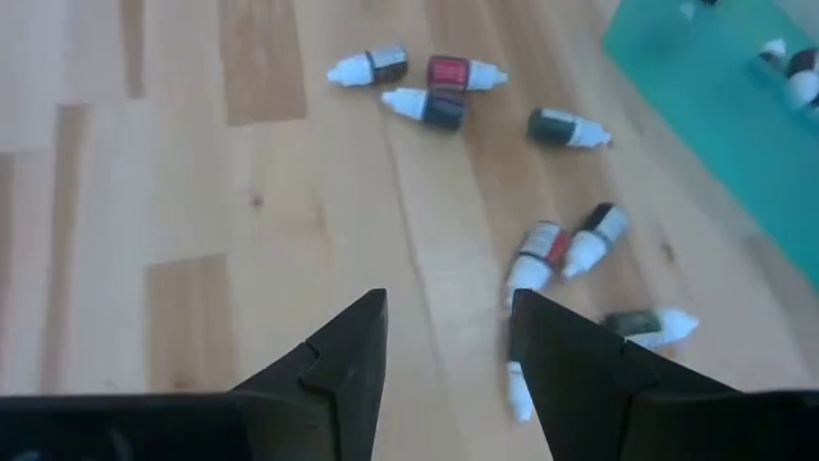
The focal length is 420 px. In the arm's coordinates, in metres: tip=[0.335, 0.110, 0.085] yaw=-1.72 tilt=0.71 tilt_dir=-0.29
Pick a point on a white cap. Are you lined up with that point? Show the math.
White cap: pixel (405, 100)
Going straight down, the gripper lands at: (407, 340)
Gap right in the image ≈ -0.004 m
Gap up in the image ≈ 0.133 m
Image right, in the arm's axes = (cos(yaw), sin(yaw)) = (cos(-1.72), sin(-1.72)) = (-0.149, -0.989)
Image up, in the arm's axes = (-sin(yaw), cos(yaw)) = (0.989, -0.149)
Move = gap right × image right + gap up × image up = -0.004 × (-0.149, -0.989) + 0.133 × (0.989, -0.149) = (0.132, -0.016) m
Target = tip + move = (0.335, 0.110) + (0.132, -0.016) = (0.467, 0.094) m
Distance to move = √(0.132² + (-0.016)²) = 0.133 m
Lined up (within 0.02 m)? 0.133 ≥ 0.02, so no
